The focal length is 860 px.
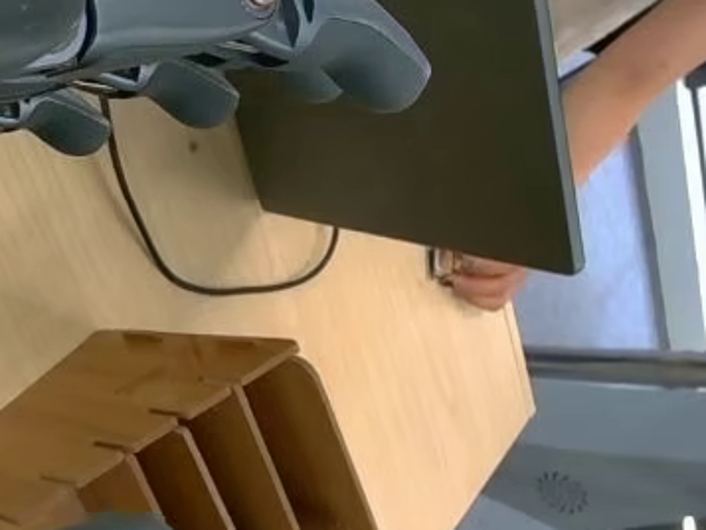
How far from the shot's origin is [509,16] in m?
0.300

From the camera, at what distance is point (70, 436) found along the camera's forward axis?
31.5 centimetres

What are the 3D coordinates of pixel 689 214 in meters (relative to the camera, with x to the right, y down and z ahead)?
(0.934, -0.139, 2.654)

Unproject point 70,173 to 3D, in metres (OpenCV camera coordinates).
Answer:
(-0.131, -0.043, 0.383)

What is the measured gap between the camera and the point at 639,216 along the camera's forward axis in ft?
8.675

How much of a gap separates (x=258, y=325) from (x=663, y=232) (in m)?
2.388

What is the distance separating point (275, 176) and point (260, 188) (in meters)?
0.025

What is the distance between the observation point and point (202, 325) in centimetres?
45.5

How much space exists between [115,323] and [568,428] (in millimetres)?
1003

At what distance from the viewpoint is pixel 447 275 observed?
2.219 feet

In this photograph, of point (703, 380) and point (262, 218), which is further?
point (703, 380)

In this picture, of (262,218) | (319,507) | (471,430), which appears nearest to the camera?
(319,507)

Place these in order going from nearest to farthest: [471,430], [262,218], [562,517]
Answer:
[262,218], [471,430], [562,517]

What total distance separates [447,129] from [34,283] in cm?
18.8

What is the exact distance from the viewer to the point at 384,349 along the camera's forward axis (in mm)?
601

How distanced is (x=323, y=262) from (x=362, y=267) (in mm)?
55

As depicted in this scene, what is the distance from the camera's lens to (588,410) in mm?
1325

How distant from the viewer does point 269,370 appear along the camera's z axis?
0.341 m

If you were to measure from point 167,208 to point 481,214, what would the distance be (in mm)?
167

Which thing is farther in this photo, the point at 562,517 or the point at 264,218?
the point at 562,517

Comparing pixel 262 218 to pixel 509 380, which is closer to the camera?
pixel 262 218

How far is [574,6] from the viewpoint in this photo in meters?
0.865

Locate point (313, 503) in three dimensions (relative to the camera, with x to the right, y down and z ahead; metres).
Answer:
(-0.018, 0.103, 0.370)
